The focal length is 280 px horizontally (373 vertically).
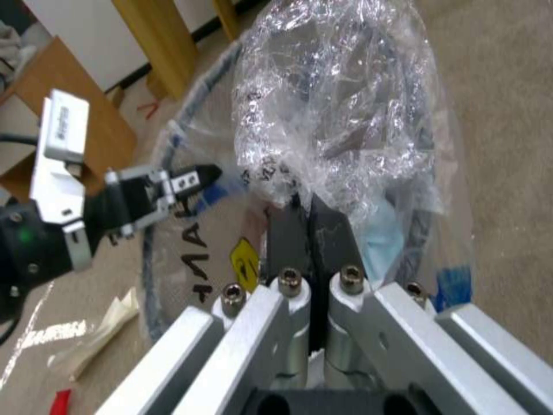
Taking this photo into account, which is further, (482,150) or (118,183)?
(482,150)

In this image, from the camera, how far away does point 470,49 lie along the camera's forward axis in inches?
27.10

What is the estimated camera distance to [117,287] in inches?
37.34

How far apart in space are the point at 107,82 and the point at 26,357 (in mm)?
1557

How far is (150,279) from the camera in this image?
0.22m

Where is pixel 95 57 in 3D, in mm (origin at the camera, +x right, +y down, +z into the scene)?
(-1274, -792, 1961)

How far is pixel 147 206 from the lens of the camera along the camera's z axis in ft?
0.74

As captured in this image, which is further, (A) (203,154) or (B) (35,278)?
(A) (203,154)

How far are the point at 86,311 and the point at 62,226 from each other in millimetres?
968

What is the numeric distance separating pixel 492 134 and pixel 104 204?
2.205 feet

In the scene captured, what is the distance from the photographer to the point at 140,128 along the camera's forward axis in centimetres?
156.1

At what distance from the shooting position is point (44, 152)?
0.666 feet

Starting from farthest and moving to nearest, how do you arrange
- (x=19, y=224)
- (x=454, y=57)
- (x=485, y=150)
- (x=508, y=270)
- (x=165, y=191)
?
(x=454, y=57), (x=485, y=150), (x=508, y=270), (x=165, y=191), (x=19, y=224)

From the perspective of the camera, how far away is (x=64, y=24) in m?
1.83

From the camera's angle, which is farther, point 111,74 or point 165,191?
point 111,74

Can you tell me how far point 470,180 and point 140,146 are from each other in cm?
142.0

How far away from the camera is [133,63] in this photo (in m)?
1.99

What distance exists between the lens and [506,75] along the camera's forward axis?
0.61 meters

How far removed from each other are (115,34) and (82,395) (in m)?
1.75

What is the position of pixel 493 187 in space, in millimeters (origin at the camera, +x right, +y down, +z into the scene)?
(396, -29, 516)

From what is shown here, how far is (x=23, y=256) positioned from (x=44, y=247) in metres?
0.01

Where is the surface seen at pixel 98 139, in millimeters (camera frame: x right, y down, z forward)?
(-801, -233, 1257)

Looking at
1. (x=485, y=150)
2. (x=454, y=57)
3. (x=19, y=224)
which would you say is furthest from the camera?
(x=454, y=57)
